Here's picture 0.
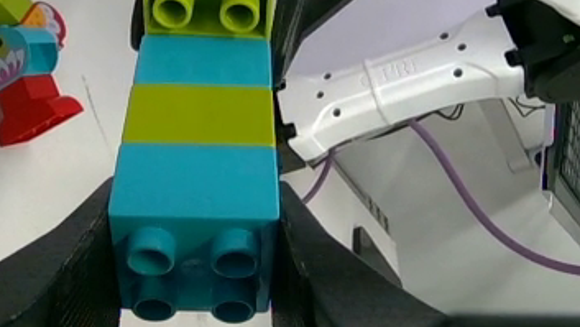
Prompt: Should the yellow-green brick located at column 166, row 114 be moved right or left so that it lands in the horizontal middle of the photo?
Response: right

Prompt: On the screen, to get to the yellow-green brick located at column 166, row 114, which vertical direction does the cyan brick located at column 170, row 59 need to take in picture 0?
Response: down

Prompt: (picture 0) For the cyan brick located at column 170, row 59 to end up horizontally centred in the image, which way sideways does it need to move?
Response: right

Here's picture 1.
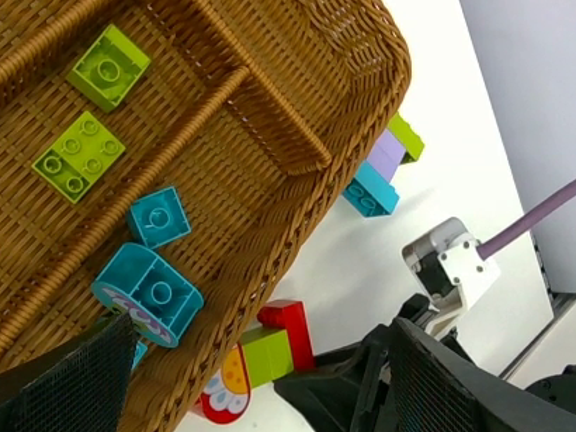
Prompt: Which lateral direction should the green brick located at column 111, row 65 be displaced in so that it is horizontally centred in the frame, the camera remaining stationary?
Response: right

